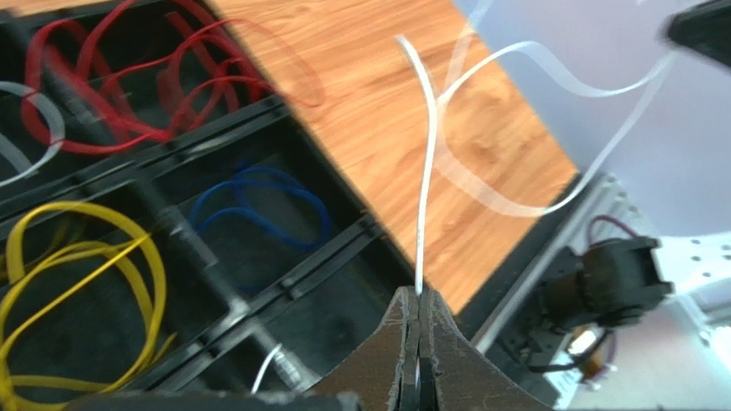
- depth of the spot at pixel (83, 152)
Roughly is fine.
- around 33 cm
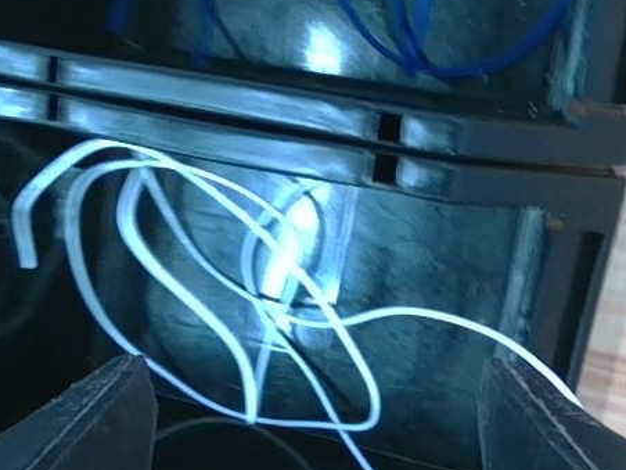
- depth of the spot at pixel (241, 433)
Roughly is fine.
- around 31 cm
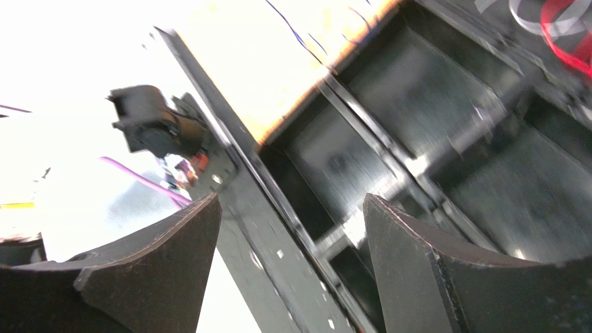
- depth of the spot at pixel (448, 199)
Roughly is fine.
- around 24 cm
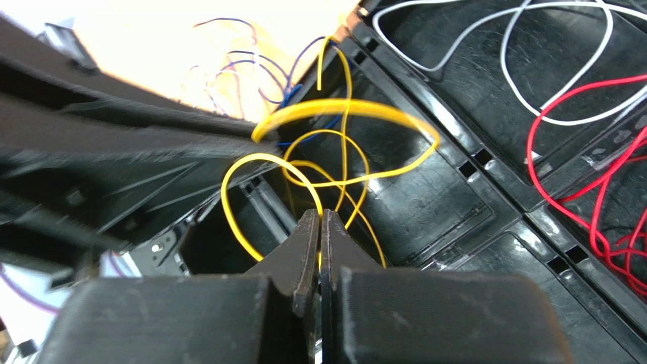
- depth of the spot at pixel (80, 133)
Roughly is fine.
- around 11 cm
